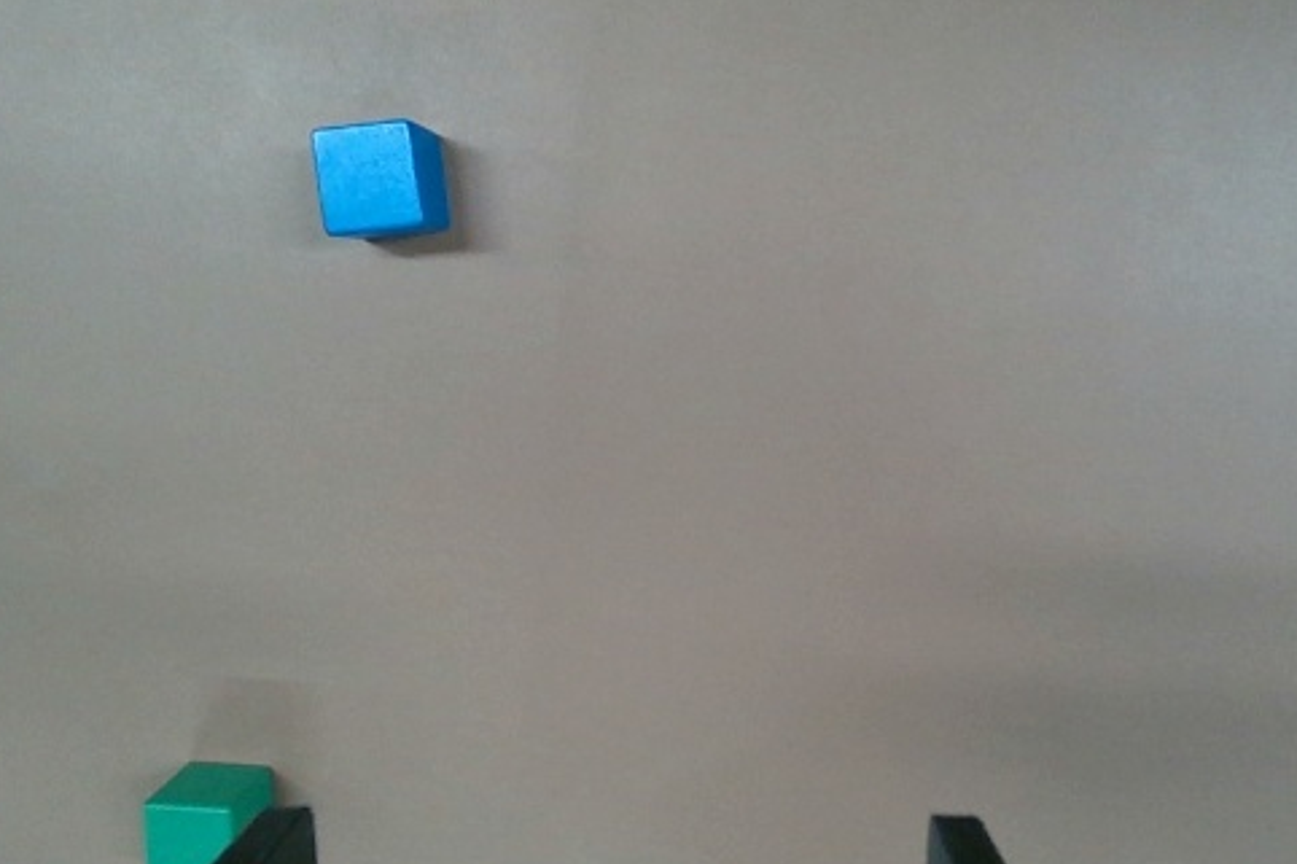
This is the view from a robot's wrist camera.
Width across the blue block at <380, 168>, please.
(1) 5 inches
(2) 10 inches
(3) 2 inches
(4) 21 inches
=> 3
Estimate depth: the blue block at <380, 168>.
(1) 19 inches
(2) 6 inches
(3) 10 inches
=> 1
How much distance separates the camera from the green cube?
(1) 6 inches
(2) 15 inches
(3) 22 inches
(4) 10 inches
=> 3
